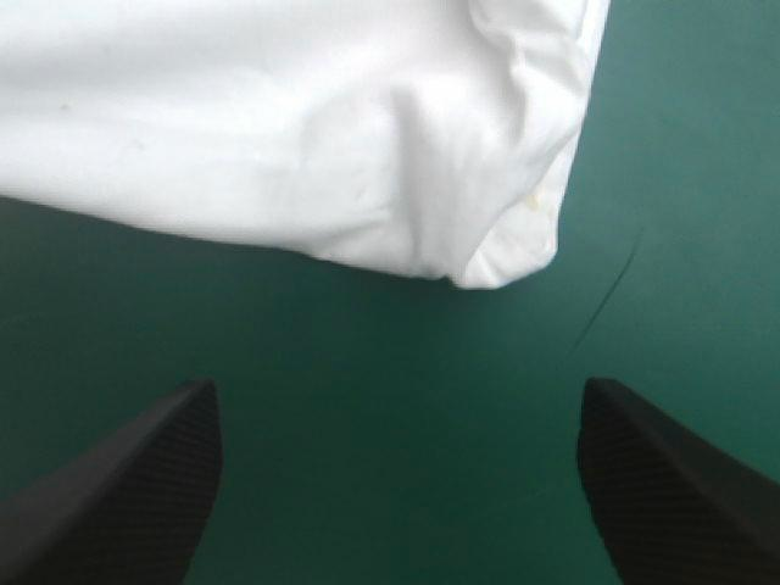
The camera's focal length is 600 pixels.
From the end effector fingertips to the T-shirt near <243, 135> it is 0.089 m.
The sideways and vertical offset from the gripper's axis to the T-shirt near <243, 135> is 0.041 m to the left and 0.048 m up.
